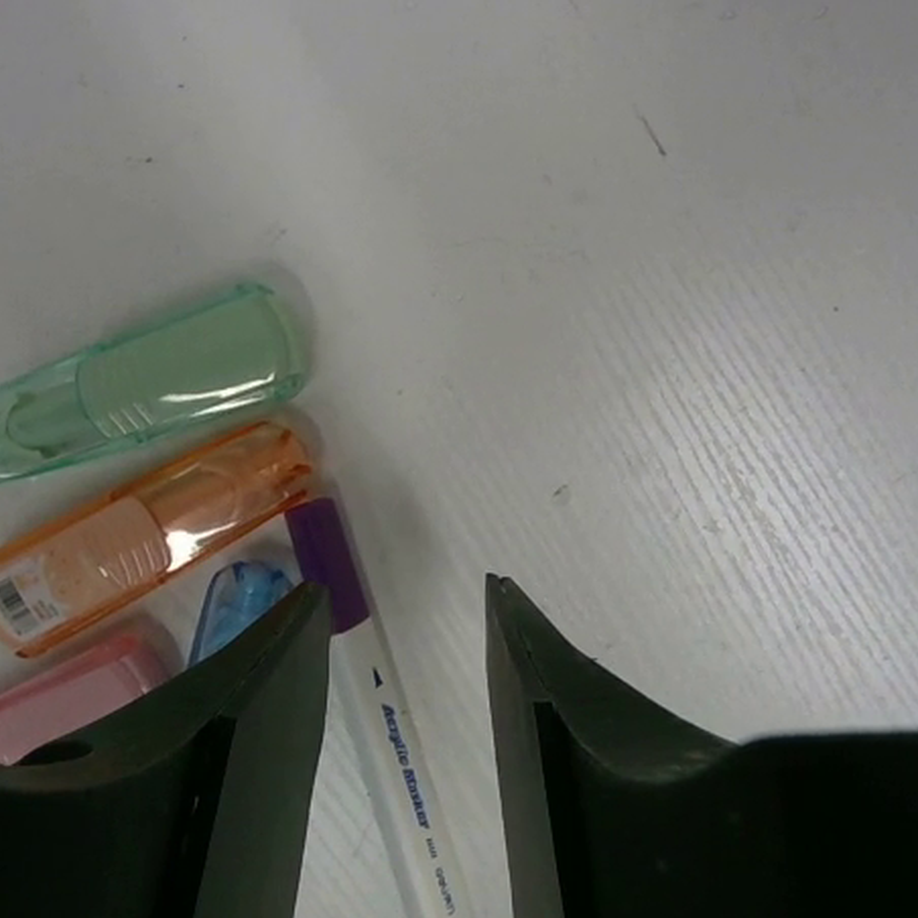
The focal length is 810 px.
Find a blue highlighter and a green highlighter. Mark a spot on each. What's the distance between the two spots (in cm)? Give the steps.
Blue highlighter: at (248, 589), depth: about 18.5 cm
Green highlighter: at (224, 360), depth: about 17.3 cm
Offset in the image plane: about 5.1 cm
Depth offset = 18.5 - 17.3 = 1.2 cm
Total distance = sqrt(offset in the image plane^2 + depth offset^2) = sqrt(5.1^2 + 1.2^2) = 5.2 cm
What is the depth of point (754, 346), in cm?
18.2
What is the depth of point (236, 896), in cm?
7.9
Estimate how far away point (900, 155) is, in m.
0.17
